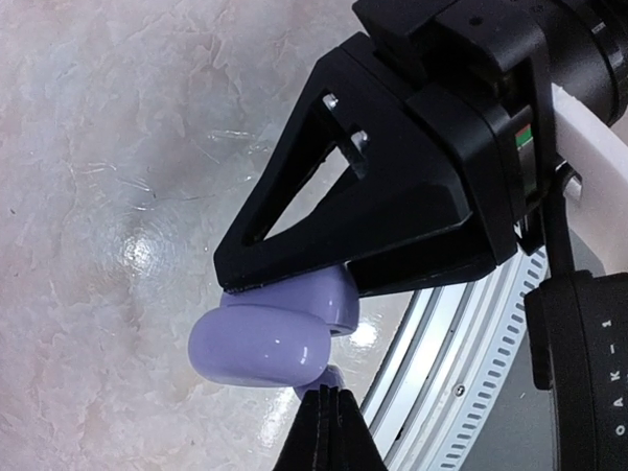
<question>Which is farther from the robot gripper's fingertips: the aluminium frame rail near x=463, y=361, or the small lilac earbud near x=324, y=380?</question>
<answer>aluminium frame rail</answer>
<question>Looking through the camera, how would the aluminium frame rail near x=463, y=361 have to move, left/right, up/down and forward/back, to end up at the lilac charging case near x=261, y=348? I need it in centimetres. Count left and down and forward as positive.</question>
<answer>13.3, -8.8, -19.7</answer>
